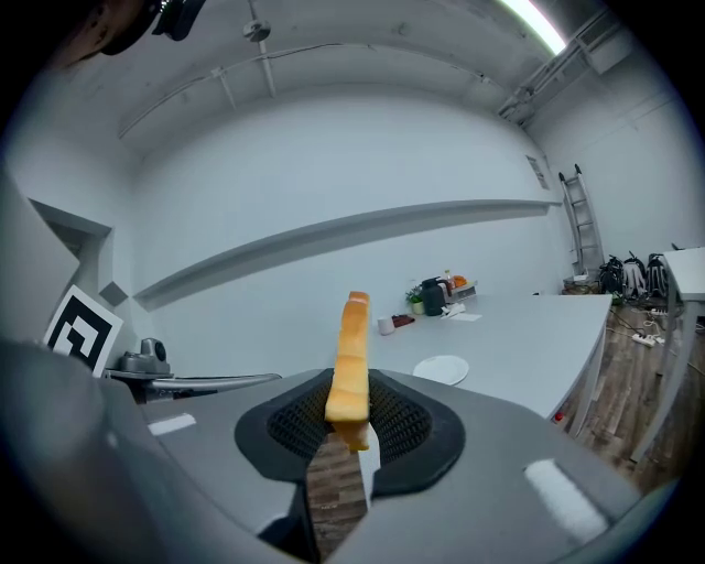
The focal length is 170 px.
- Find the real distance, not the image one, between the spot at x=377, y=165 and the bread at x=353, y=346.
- I get 127.4 cm.
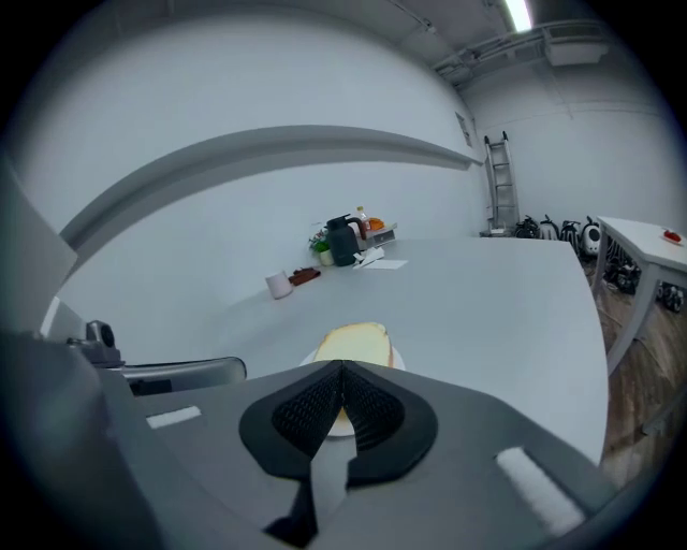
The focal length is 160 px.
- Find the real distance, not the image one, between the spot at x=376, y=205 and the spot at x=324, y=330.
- I get 97.9 cm.
